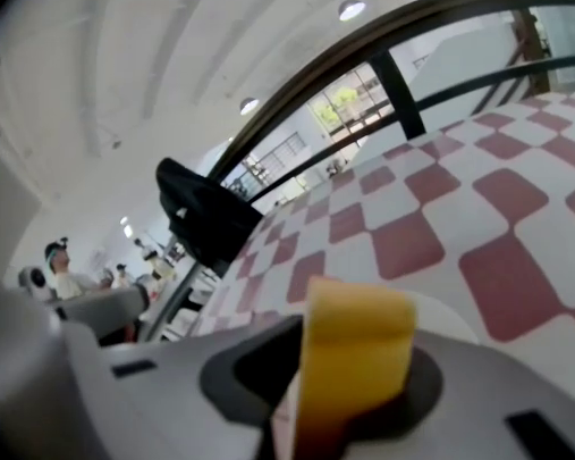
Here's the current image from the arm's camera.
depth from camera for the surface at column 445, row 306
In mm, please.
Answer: ~93 mm.
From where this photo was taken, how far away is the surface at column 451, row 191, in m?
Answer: ~0.151 m.
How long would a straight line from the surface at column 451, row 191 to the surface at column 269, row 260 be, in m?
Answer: ~0.342 m.
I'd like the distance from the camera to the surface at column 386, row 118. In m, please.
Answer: ~0.370 m.
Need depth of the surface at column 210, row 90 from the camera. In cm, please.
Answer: ~376.1 cm.
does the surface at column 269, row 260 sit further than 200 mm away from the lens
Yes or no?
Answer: Yes.
